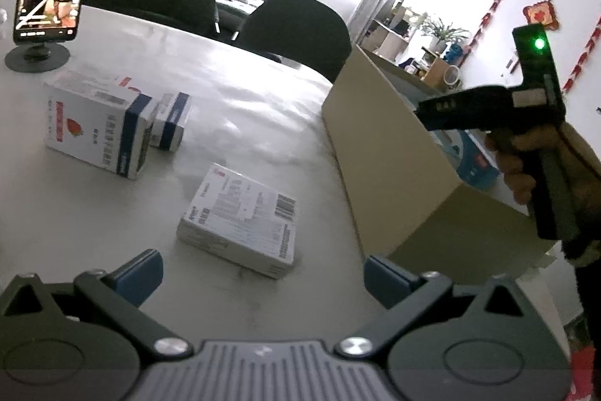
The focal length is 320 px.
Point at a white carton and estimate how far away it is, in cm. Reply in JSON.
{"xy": [236, 219], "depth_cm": 21.2}
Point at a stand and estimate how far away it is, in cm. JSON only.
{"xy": [26, 58], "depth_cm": 26.8}
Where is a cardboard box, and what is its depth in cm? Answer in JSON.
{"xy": [415, 213], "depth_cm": 21.7}
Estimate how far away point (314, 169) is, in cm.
33.5
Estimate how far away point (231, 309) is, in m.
0.185
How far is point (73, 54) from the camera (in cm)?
31.5
